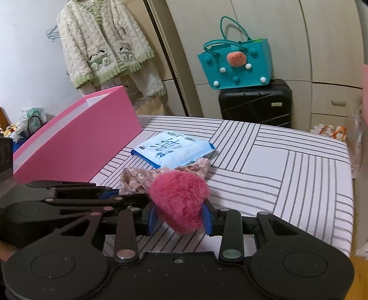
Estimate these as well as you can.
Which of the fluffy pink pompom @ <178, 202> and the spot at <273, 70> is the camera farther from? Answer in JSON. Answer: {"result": "spot at <273, 70>"}
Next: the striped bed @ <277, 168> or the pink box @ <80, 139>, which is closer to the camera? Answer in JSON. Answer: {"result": "striped bed"}
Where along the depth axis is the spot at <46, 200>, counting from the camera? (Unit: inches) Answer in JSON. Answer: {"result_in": 4.2}
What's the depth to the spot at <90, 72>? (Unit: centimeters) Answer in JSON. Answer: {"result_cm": 81.8}
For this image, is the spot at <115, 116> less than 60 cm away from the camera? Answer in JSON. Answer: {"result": true}
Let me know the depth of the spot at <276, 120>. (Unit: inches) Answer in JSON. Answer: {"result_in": 28.8}
